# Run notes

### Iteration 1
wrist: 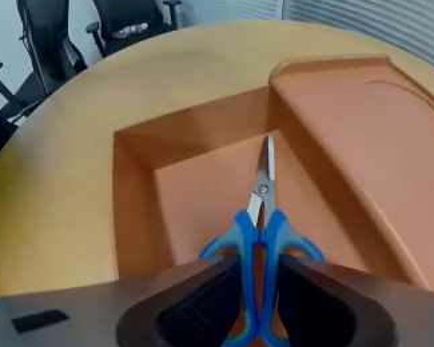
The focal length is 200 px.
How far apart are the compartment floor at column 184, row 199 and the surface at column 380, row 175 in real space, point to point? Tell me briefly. Best guess: 14.4 centimeters.
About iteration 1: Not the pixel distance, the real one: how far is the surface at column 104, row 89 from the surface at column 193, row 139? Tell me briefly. ~22.5 centimeters
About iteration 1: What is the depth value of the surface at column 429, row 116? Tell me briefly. Roughly 10.6 centimeters.

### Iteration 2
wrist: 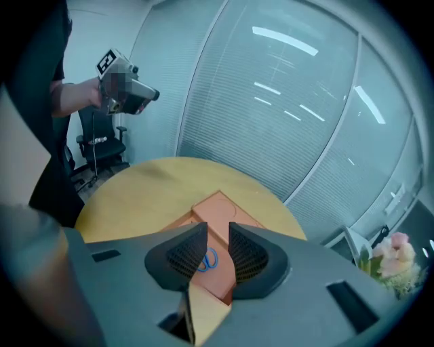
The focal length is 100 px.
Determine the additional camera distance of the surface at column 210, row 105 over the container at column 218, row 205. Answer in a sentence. That's about 32.9 centimeters.
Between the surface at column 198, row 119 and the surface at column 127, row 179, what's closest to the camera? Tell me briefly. Looks like the surface at column 127, row 179.
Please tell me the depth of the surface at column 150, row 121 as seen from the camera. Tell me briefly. Close to 88.9 centimeters.
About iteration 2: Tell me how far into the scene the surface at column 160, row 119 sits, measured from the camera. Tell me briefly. 84.1 centimeters from the camera.
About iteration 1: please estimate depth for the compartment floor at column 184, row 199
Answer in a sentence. Its depth is about 17.1 centimeters.
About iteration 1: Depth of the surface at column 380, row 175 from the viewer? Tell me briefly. Maybe 9.2 centimeters.
